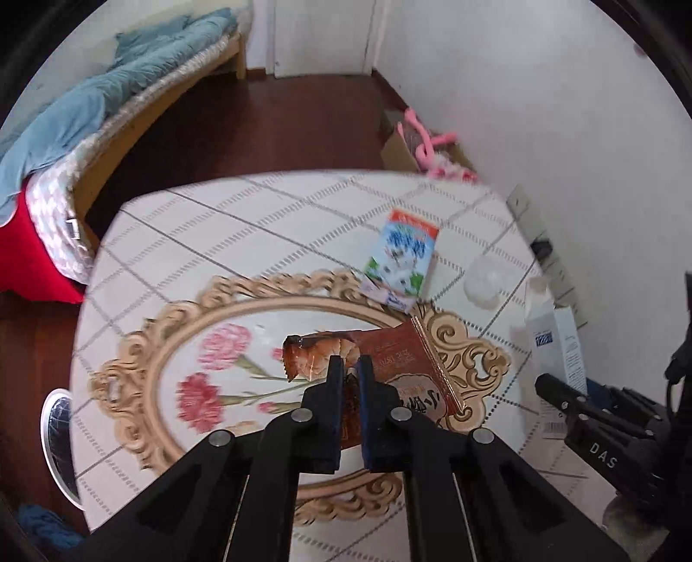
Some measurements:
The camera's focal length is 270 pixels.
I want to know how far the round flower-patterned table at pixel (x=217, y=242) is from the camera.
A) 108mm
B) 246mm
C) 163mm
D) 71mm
B
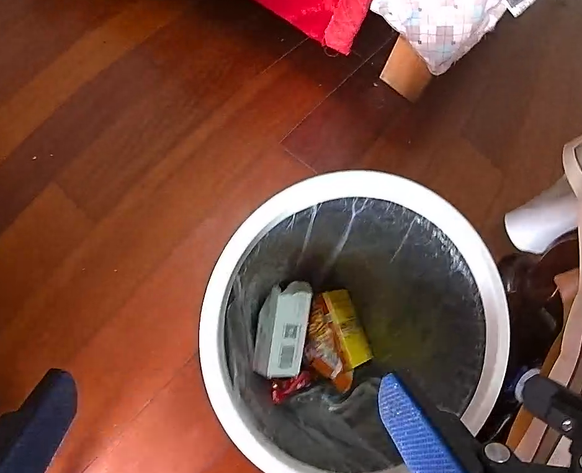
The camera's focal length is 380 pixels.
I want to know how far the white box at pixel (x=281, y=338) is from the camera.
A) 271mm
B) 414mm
B
